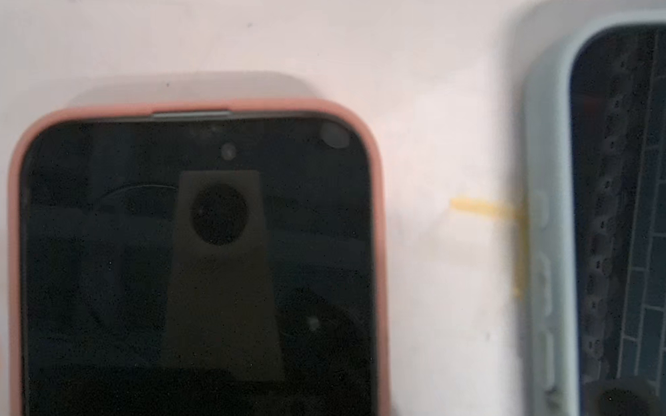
Please tell me the depth of the point at 290,21 as seen from the camera.
A: 0.098 meters
B: 0.245 meters
C: 0.155 meters
D: 0.387 meters
Answer:
A
More than 0.2 meters between the camera and the point at 586,85?
A: No
B: Yes
Answer:
A
Can you estimate how far the point at 283,223 is from the point at 290,21?
A: 0.042 meters
B: 0.075 meters
C: 0.135 meters
D: 0.243 meters
Answer:
A
Measure the point at 586,85 to the point at 338,218, straight line.
A: 0.017 meters
B: 0.031 meters
C: 0.056 meters
Answer:
C
Judge whether the point at 205,109 lies more than 0.05 meters away from the camera.
A: No
B: Yes
Answer:
B
Camera-to-point at 283,223 range?
A: 0.378 meters
B: 0.090 meters
C: 0.044 meters
D: 0.185 meters
Answer:
B
